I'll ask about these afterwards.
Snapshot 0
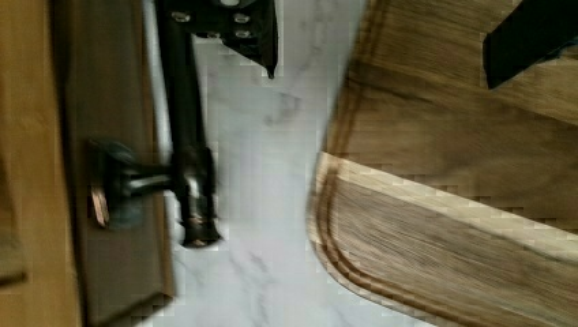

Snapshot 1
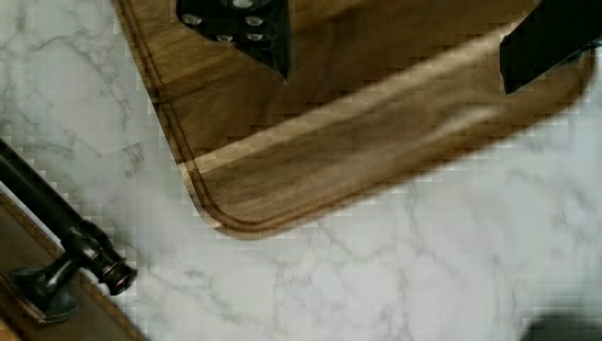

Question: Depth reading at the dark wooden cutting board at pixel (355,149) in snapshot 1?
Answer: 38.8 cm

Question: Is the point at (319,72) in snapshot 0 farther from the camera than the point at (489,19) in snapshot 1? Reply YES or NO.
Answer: NO

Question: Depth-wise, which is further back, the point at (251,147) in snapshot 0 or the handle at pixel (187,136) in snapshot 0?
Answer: the point at (251,147) in snapshot 0

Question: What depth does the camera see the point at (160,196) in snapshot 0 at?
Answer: 31.6 cm

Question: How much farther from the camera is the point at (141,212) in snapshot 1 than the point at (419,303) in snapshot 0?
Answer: 10.1 cm

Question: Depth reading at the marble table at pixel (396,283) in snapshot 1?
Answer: 39.5 cm

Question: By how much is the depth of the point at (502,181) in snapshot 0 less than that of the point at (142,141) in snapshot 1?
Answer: 10.8 cm

